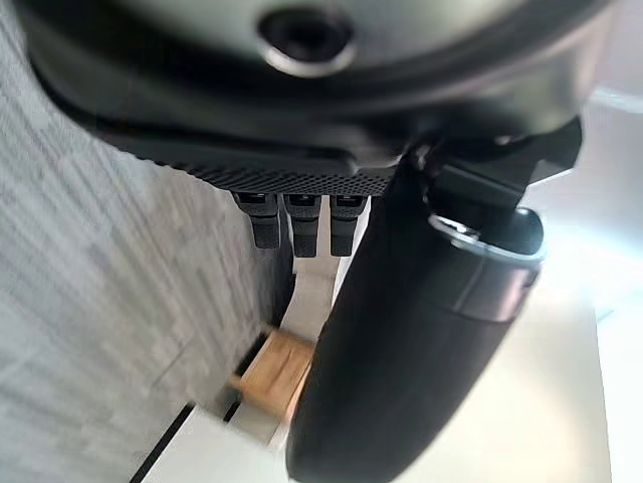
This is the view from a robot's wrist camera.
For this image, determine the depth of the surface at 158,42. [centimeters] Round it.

It's roughly 5 centimeters from the lens.

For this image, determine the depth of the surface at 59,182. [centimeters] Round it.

It's roughly 75 centimeters from the lens.

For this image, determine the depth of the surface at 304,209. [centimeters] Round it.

It's roughly 14 centimeters from the lens.

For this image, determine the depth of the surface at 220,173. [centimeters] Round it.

It's roughly 8 centimeters from the lens.

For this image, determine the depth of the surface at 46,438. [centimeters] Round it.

It's roughly 96 centimeters from the lens.

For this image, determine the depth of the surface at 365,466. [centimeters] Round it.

It's roughly 8 centimeters from the lens.

